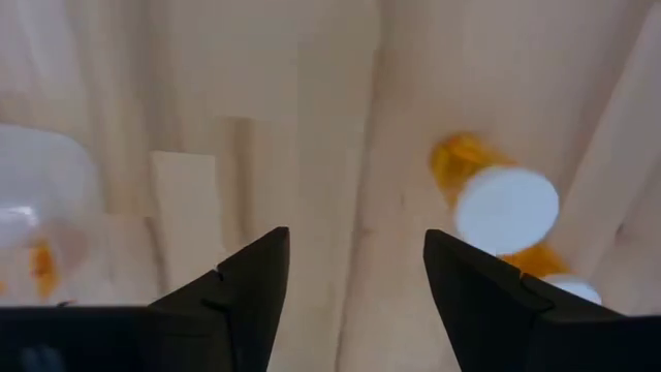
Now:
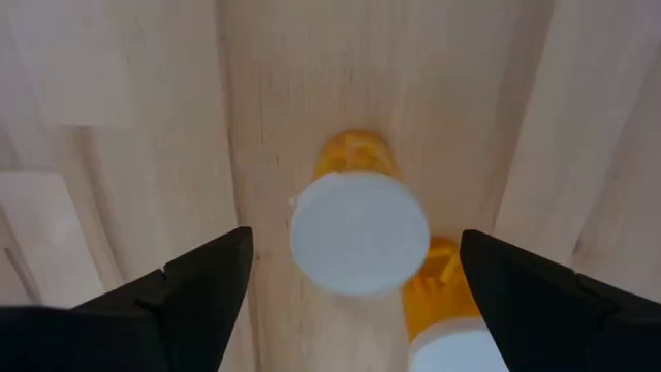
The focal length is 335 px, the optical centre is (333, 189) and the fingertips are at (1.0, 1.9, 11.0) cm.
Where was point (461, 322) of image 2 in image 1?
[559, 277]
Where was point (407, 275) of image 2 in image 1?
[538, 240]
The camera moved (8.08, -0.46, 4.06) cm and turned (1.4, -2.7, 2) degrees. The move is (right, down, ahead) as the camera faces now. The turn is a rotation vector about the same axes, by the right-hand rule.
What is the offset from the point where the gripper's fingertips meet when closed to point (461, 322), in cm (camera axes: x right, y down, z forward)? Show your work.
In image 1: (559, 277)
Lens distortion: small
Without the rotation = (559, 277) rotated by (-1.4, 2.7, -2) degrees = (588, 280)
Parallax in x = 588 - 461 = 127 px
Pixels from centre = 588 - 333 = 255 px
Depth = (focal length × move right - pixels from centre × move ahead) / parallax = (335 × 8.08 - 255 × 4.06) / 127 = (2706.8 - 1035.3) / 127 = 1671.5 / 127 = 13.2 cm
Right of the camera = (x - centre x) × depth / focal length = (461 - 333) × 13.2 / 335 = 5.0 cm
Down from the camera = (y - centre y) × depth / focal length = (322 - 189) × 13.2 / 335 = 5.2 cm
From the fingertips = (right, down, depth) - fingertips = (5.0, 5.2, 13.2) - (1.0, 1.9, 11.0) = (4.0, 3.3, 2.2) cm
Between the fingers? no
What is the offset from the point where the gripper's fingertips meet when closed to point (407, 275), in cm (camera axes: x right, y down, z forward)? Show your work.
In image 1: (538, 240)
Lens distortion: small
Without the rotation = (538, 240) rotated by (-1.4, 2.7, -2) degrees = (563, 242)
Parallax in x = 563 - 407 = 156 px
Pixels from centre = 563 - 333 = 230 px
Depth = (focal length × move right - pixels from centre × move ahead) / parallax = (335 × 8.08 - 230 × 4.06) / 156 = (2706.8 - 933.8) / 156 = 1773 / 156 = 11.4 cm
Right of the camera = (x - centre x) × depth / focal length = (407 - 333) × 11.4 / 335 = 2.5 cm
Down from the camera = (y - centre y) × depth / focal length = (275 - 189) × 11.4 / 335 = 2.9 cm
From the fingertips = (right, down, depth) - fingertips = (2.5, 2.9, 11.4) - (1.0, 1.9, 11.0) = (1.5, 1.0, 0.4) cm
Between the fingers? maybe
